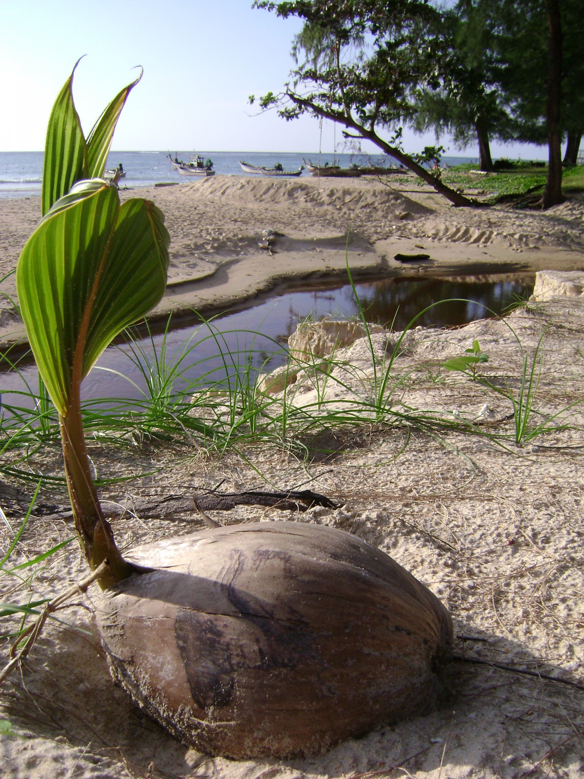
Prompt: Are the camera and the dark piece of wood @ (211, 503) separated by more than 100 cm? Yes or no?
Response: no

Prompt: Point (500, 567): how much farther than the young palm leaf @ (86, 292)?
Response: 23.2 cm

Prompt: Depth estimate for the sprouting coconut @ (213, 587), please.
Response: 54.1 cm

